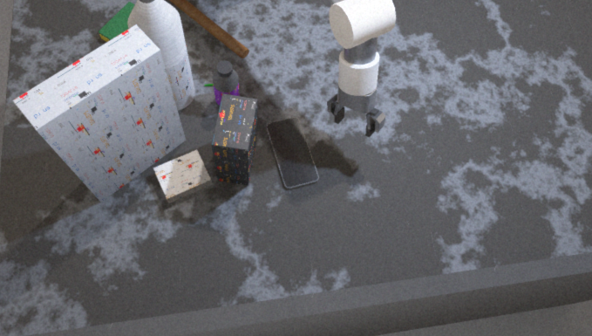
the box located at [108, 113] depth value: 0.738 metres
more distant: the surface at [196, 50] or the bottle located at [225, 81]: The surface at [196, 50]
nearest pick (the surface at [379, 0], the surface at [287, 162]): The surface at [379, 0]
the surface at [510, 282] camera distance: 0.512 metres
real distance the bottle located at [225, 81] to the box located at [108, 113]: 0.264 metres
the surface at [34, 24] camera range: 1.074 metres
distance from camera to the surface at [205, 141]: 1.002 metres
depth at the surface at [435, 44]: 1.145 metres
